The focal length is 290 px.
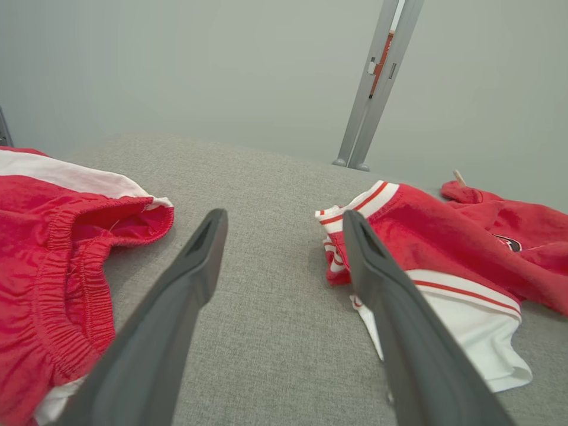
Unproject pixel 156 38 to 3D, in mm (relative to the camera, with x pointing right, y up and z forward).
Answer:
(-301, 413, 650)

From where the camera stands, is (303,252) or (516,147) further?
(516,147)

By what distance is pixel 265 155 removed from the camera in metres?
0.46

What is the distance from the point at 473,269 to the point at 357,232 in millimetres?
222

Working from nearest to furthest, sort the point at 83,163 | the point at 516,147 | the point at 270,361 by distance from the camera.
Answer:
1. the point at 270,361
2. the point at 83,163
3. the point at 516,147

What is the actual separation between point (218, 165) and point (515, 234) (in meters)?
0.38

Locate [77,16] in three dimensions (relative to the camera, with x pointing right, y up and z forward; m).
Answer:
(-0.485, 0.463, 0.628)

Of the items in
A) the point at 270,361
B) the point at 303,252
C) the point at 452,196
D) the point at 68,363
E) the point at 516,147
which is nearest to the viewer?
the point at 68,363

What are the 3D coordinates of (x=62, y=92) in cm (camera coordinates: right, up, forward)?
(-59.9, 32.5, 73.5)

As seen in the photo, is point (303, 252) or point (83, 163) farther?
point (83, 163)

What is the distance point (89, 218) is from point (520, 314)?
0.36 m

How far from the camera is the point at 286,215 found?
32.4 cm

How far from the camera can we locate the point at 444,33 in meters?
0.61

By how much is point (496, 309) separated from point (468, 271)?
0.115ft

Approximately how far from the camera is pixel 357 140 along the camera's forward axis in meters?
0.77

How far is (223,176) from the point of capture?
370 millimetres

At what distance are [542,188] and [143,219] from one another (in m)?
1.00

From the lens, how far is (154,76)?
701 millimetres

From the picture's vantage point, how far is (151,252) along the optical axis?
9.89 inches

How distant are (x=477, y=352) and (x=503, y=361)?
0.064 feet

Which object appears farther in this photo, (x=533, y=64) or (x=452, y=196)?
(x=533, y=64)

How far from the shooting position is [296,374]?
7.74 inches

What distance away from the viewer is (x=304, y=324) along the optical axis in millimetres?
224
